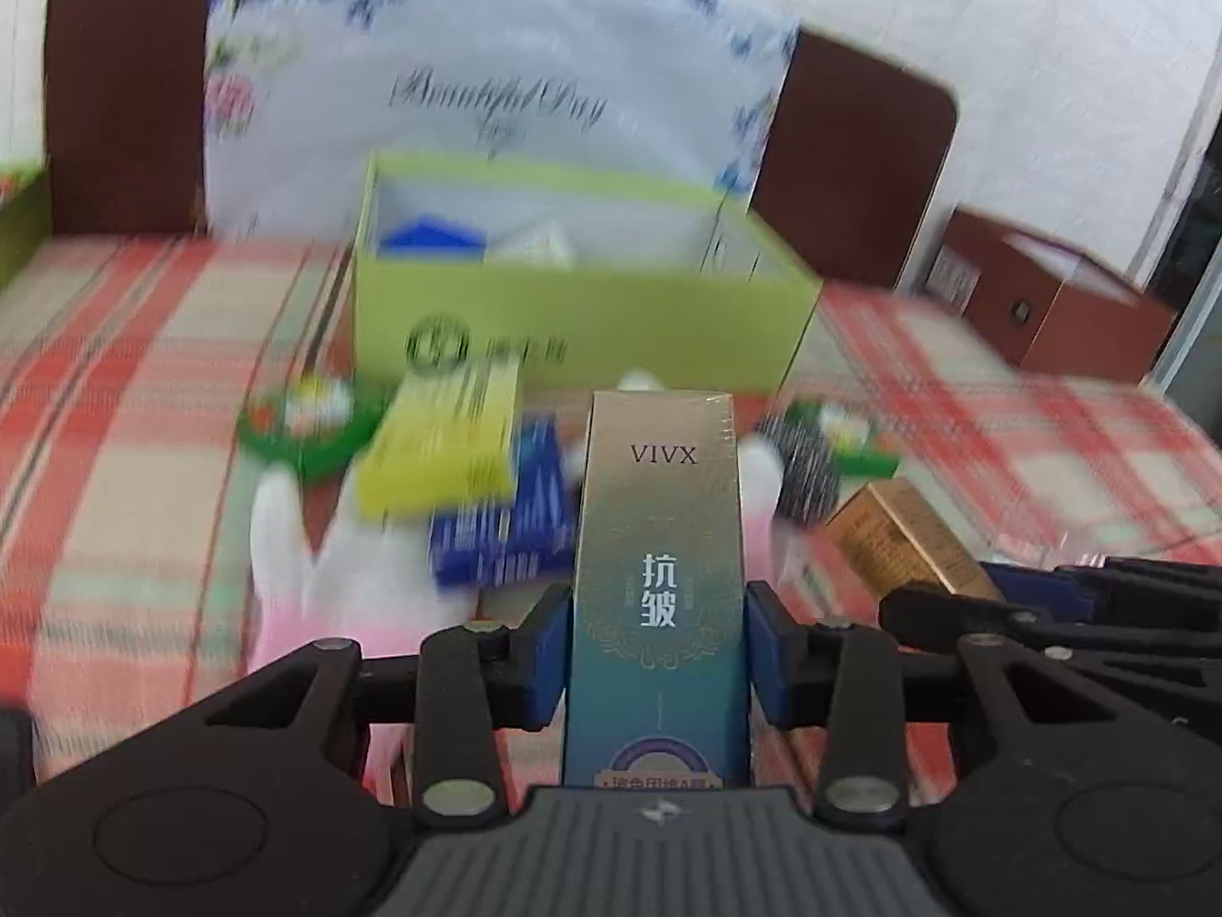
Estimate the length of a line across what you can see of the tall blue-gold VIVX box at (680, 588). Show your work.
True size ≈ 3.3 cm
Edge pixels: (575, 588), (742, 588)
Apparent size = 742 - 575 = 167 px
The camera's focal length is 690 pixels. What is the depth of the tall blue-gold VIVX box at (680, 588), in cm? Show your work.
Depth = focal length × true size / apparent size = 690 × 3.3 / 167 = 13.6 cm
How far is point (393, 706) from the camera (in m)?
0.088
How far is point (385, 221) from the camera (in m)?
0.439
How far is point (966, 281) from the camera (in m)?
0.673
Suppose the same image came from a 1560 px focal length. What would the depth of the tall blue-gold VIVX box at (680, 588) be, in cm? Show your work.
Depth = focal length × true size / apparent size = 1560 × 3.3 / 167 = 30.8 cm
